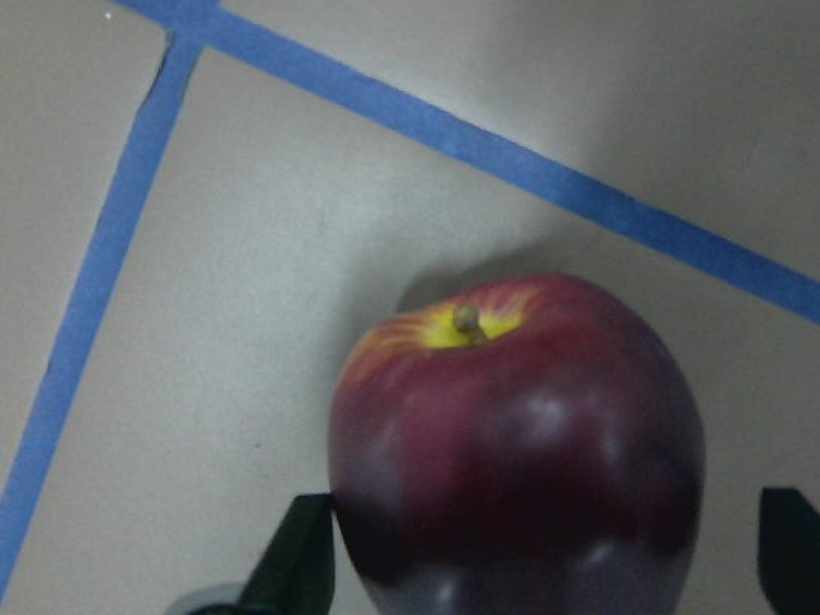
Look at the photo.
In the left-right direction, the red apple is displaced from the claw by 0.006m left.
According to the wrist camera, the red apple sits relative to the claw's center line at 0.023m up.
